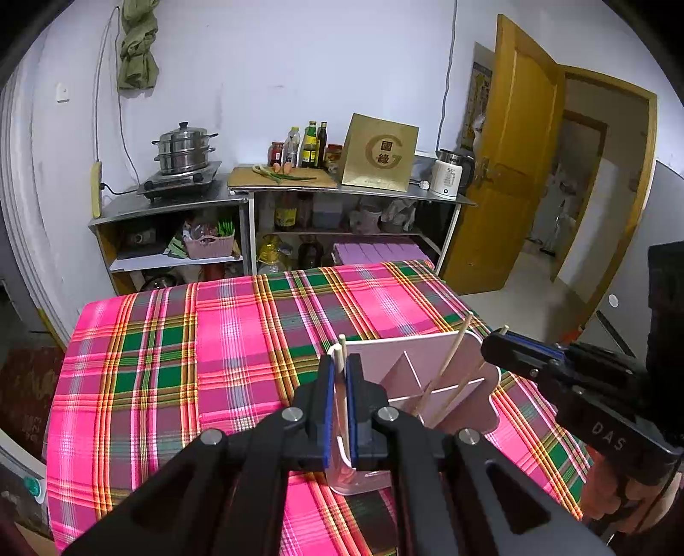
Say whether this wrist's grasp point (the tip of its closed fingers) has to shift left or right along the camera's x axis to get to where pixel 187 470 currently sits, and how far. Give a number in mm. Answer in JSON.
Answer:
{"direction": "left", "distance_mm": 41}

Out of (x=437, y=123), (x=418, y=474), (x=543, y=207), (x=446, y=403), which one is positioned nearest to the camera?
(x=418, y=474)

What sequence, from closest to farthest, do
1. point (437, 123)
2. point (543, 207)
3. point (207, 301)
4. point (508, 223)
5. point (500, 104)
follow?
point (207, 301) < point (500, 104) < point (437, 123) < point (508, 223) < point (543, 207)

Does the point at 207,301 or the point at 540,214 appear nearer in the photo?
the point at 207,301

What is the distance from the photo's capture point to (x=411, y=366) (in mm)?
223

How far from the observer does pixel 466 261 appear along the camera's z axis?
5.126 feet

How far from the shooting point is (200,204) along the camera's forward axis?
0.843 m

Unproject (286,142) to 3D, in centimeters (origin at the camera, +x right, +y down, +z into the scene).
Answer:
(-26.9, -78.8, 119.1)

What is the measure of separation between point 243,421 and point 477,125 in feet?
5.315

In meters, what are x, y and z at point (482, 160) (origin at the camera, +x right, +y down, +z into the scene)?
(0.779, -0.723, 1.132)

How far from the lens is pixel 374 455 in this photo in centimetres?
6.6

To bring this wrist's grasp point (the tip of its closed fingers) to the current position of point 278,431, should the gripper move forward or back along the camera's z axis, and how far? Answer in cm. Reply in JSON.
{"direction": "back", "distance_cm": 5.9}

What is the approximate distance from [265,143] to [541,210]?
351.6 centimetres

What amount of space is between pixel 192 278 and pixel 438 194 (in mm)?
1345

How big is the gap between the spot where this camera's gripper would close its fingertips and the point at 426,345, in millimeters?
129

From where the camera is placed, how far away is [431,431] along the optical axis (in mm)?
72

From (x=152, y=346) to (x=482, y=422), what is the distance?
44.2cm

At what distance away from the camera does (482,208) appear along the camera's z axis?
4.372ft

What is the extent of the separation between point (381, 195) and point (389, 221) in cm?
47.5

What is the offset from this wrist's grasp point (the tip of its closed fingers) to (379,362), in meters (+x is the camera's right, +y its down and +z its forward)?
(0.037, 0.026, 0.098)

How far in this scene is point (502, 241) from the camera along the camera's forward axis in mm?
1585

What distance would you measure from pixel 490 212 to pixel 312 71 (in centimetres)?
130.6

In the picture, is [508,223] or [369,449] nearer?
[369,449]

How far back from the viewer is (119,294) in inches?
38.01

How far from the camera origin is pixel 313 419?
0.258ft

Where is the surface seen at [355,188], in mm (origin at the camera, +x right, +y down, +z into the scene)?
(72, -437, 1034)
